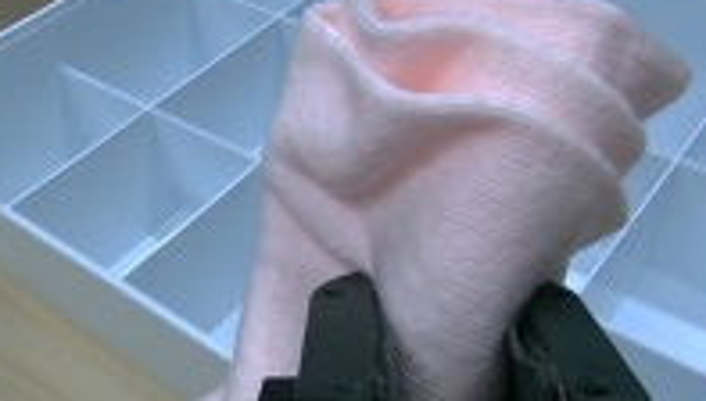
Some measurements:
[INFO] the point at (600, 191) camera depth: 0.085 metres
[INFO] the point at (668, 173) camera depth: 0.265 metres
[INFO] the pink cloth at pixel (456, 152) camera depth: 0.086 metres
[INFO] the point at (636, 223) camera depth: 0.255 metres
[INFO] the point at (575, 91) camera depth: 0.083 metres
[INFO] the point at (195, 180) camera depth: 0.325 metres
